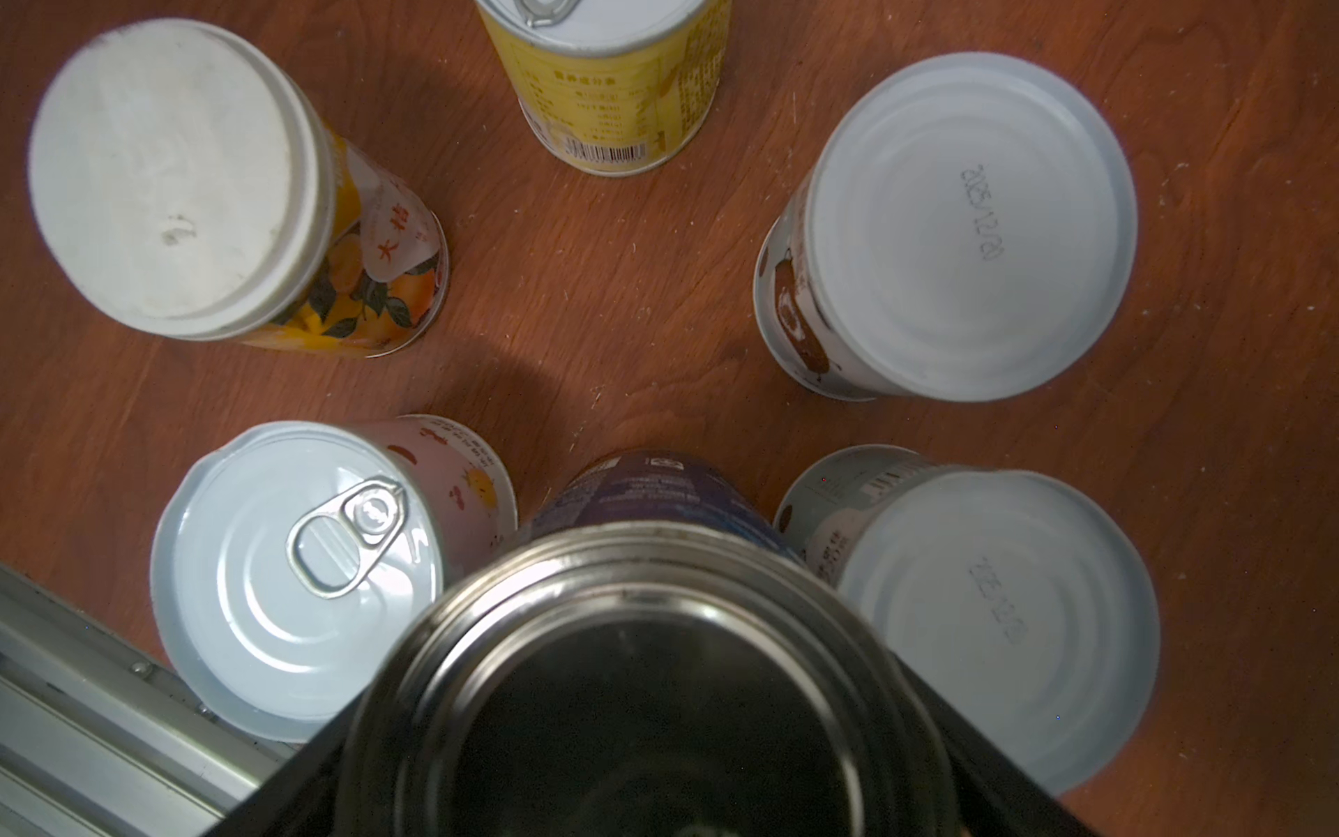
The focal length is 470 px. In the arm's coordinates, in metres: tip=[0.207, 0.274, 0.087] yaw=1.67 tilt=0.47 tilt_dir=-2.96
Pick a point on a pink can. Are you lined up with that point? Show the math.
Pink can: at (304, 572)
Going straight down, the gripper lands at: (645, 553)
Error right in the picture ≈ -0.084 m
Error up in the picture ≈ 0.012 m, after correcting for the viewing angle (in raw pixels, the point is below the landing spot)
Picture right, in the arm's axes = (cos(yaw), sin(yaw)) = (cos(1.67), sin(1.67)) = (-0.099, 0.995)
Picture up, in the arm's axes = (-sin(yaw), cos(yaw)) = (-0.995, -0.099)
Move = error right · picture right + error up · picture up = -0.084 · (-0.099, 0.995) + 0.012 · (-0.995, -0.099) = (-0.004, -0.085) m
New position = tip + move = (0.207, 0.274) + (-0.004, -0.085) = (0.203, 0.189) m
Length of the move = √((-0.004)² + (-0.085)²) = 0.085 m
Lined up (within 0.02 m)? 0.085 ≥ 0.02, so no
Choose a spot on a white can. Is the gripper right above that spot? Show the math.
White can: at (999, 623)
Going straight down, the gripper lands at: (645, 553)
Error right in the picture ≈ 0.085 m
Error up in the picture ≈ 0.003 m
Picture right, in the arm's axes = (cos(yaw), sin(yaw)) = (cos(1.67), sin(1.67)) = (-0.099, 0.995)
Picture up, in the arm's axes = (-sin(yaw), cos(yaw)) = (-0.995, -0.099)
Move = error right · picture right + error up · picture up = 0.085 · (-0.099, 0.995) + 0.003 · (-0.995, -0.099) = (-0.011, 0.084) m
New position = tip + move = (0.207, 0.274) + (-0.011, 0.084) = (0.196, 0.358) m
Length of the move = √((-0.011)² + 0.084²) = 0.085 m
Lined up (within 0.02 m)? 0.085 ≥ 0.02, so no
